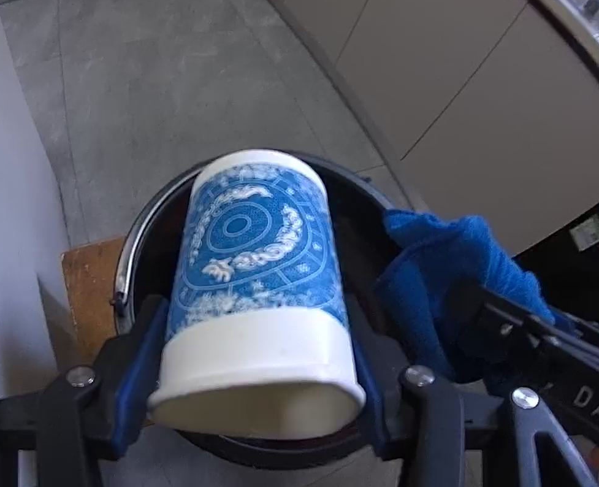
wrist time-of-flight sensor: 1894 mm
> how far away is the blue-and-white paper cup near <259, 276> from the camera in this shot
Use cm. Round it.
9cm
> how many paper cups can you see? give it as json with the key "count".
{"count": 1}
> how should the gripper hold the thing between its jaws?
squeeze it gently, since thin paper sides can crumple easily.
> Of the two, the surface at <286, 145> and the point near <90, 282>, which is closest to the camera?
the point near <90, 282>
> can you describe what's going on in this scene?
a gripper is holding a patterned paper cup over a round, dark bin on a grey tiled floor. a bright blue cloth is bunched up to the right of the cup, and pale cabinet panels are behind it.
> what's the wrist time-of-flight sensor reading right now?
1894 mm
